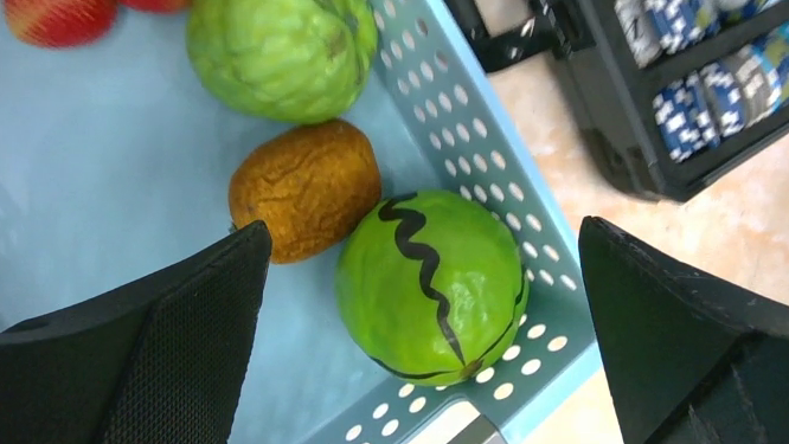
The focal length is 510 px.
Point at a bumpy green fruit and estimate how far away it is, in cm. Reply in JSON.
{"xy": [281, 32], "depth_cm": 17.7}
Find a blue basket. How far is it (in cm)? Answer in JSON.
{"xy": [75, 140], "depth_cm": 21.6}
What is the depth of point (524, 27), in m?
0.25
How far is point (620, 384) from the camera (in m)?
0.12
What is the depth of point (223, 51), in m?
0.18
